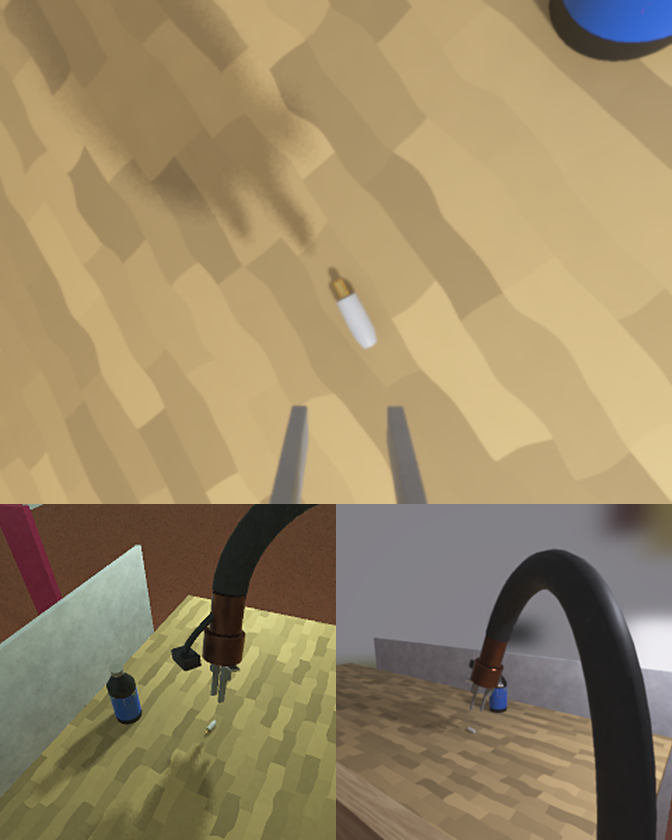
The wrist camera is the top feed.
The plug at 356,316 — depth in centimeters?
17.8 centimeters
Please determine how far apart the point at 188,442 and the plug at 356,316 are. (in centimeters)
14.8 centimeters
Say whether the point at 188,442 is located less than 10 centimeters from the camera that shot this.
no
